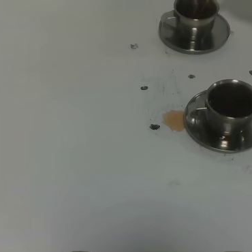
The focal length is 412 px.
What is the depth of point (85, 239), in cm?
37.4
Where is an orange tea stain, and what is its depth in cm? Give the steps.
Location: (174, 120)
Endpoints: (163, 120), (183, 120)
Size in pixels = 183 − 163 = 20 px
True size ≈ 2.3 cm
Depth = focal length × true size / size in pixels = 412 × 2.3 / 20 = 47.4 cm
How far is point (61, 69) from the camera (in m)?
0.503
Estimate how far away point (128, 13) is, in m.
0.571
